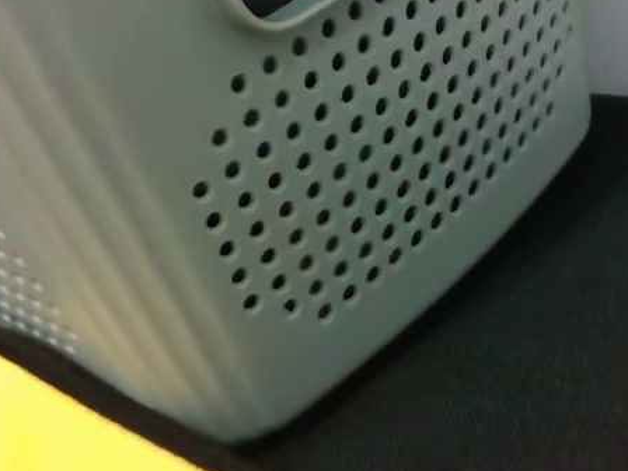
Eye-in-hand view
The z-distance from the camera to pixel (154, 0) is 193 mm.
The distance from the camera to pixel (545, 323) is 279 mm.
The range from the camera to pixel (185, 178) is 215 mm.
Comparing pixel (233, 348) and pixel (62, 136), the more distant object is pixel (233, 348).
